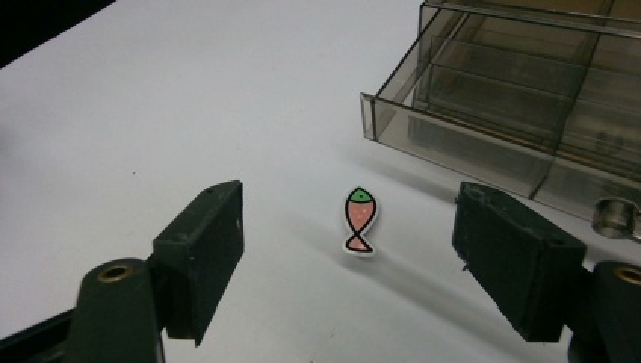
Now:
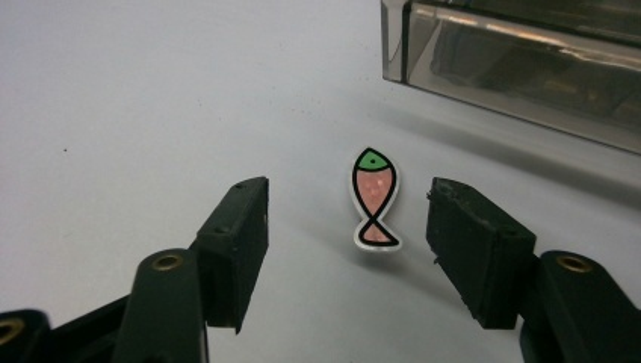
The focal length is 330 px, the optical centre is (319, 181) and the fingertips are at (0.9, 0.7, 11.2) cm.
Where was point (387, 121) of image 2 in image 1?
[374, 170]
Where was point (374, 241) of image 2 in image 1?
[356, 248]
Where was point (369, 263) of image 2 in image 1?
[351, 265]
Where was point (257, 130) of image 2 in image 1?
[279, 169]
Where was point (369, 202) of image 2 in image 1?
[355, 223]
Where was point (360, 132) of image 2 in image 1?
[354, 176]
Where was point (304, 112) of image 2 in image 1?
[314, 159]
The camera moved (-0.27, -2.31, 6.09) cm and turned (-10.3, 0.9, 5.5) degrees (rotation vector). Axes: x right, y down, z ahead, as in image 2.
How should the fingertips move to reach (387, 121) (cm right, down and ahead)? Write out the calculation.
In image 1: (374, 170)
Lens distortion: small
Without the rotation = (374, 170) rotated by (10.3, -0.9, -5.5) degrees = (366, 105)
Disparity in x = 366 − 387 = -21 px
Pixels from centre = 366 − 319 = 47 px
Depth = (focal length × move right − pixels from centre × move ahead) / disparity = (330 × (-0.27) − 47 × 6.09) / (-21) = (-89.1 − 286.23) / (-21) = -375.33 / (-21) = 17.9 cm
Right of the camera = (x − centre x) × depth / focal length = (387 − 319) × 17.9 / 330 = 3.7 cm
Down from the camera = (y − centre y) × depth / focal length = (121 − 181) × 17.9 / 330 = -3.3 cm
Offset = (right, down, depth) − fingertips = (3.7, -3.3, 17.9) − (0.9, 0.7, 11.2) = (2.8, -4.0, 6.7) cm
If I closed now, would that point be between the fingertips? no
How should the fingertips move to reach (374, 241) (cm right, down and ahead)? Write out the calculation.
In image 1: (356, 248)
Lens distortion: small
Without the rotation = (356, 248) rotated by (10.3, -0.9, -5.5) degrees = (353, 184)
Disparity in y = 184 − 241 = -57 px
Pixels from centre = 184 − 181 = 3 px
Depth = (focal length × move down − pixels from centre × move ahead) / disparity = (330 × (-2.31) − 3 × 6.09) / (-57) = (-762.3 − 18.27) / (-57) = -780.57 / (-57) = 13.7 cm
Right of the camera = (x − centre x) × depth / focal length = (374 − 319) × 13.7 / 330 = 2.3 cm
Down from the camera = (y − centre y) × depth / focal length = (241 − 181) × 13.7 / 330 = 2.5 cm
Offset = (right, down, depth) − fingertips = (2.3, 2.5, 13.7) − (0.9, 0.7, 11.2) = (1.4, 1.8, 2.5) cm
If I closed now, would that point be between the fingertips? no
